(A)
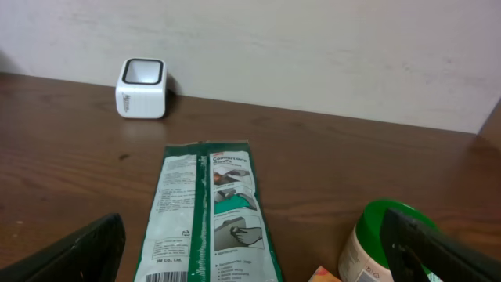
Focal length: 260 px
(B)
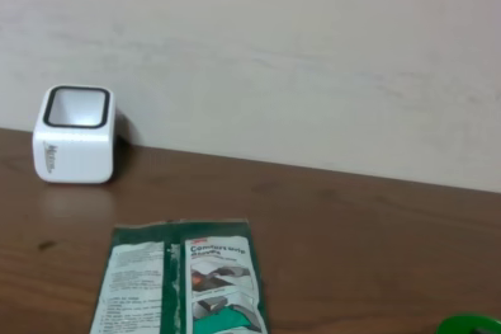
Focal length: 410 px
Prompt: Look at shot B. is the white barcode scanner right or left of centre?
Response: left

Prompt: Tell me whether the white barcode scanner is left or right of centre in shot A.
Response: left

